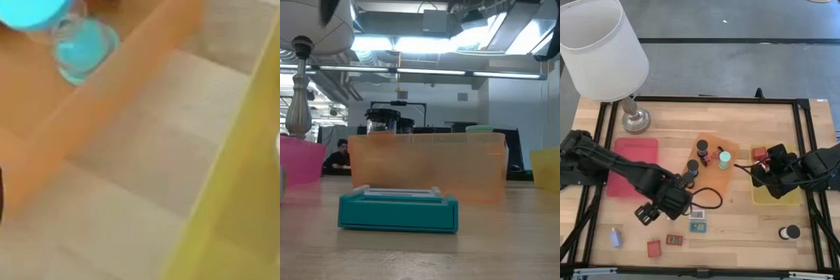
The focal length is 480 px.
Operator: How much is the distance from the point at (234,33) to the yellow tray at (228,240)?
Robot: approx. 12.3 centimeters
Operator: Where along the depth axis is the yellow tray at (228,240), counting from the camera?
Robot: approx. 27.6 centimeters
Operator: So how far away from us is the point at (182,79) in this picture?
Robot: approx. 30.0 centimeters
Operator: In this image, is the point at (224,36) over 12 centimeters away from the camera? (yes/no)
Robot: yes
